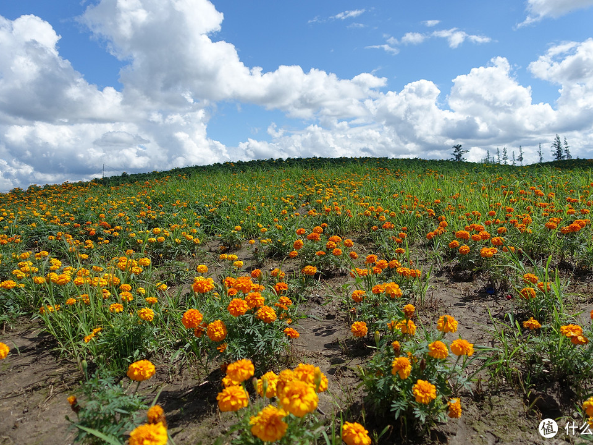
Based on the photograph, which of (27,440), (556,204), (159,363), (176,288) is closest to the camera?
(27,440)

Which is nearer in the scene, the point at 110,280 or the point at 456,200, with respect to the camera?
the point at 110,280

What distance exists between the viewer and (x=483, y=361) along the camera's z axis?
2.20 meters

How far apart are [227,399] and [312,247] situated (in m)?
2.54

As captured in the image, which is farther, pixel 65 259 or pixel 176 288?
pixel 65 259

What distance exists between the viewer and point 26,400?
2214 mm

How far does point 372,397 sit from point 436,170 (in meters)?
9.24

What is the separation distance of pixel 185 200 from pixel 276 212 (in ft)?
6.12

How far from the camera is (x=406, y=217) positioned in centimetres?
441

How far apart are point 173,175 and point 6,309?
29.8 ft

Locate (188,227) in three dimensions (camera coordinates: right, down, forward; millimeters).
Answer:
(-1464, 72, 4761)

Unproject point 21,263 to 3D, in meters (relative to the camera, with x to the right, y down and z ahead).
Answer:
(-2.57, 0.39, 3.36)

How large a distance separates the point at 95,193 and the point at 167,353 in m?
7.37

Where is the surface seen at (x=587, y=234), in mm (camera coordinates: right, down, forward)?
(2867, 119, 3311)

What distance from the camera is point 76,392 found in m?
2.11

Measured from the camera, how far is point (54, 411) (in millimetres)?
2085

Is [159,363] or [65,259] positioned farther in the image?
[65,259]

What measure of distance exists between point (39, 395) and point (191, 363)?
0.93 meters

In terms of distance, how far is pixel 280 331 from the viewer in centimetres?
213

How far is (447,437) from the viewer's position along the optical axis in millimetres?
1715

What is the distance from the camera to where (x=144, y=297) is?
2.89 metres

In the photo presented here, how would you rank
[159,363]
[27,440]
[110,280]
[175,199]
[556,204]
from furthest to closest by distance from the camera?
[175,199] > [556,204] > [110,280] > [159,363] > [27,440]

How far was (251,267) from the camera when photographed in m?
3.95
